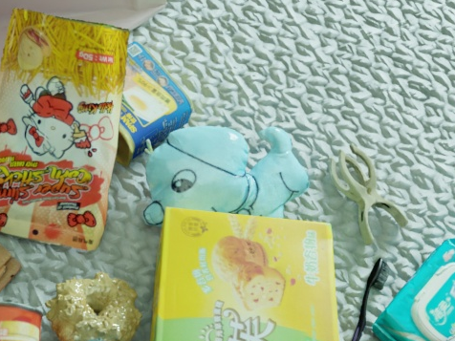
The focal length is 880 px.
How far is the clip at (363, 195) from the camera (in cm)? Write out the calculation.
Edge pixels: (330, 160), (373, 240)
True size ≈ 9.2 cm
Size in pixels = √((373 - 330)² + (240 - 160)²) = 91 px
Distance from the camera = focal length · true size / size in pixels = 880 · 9.2 / 91 = 89.0 cm
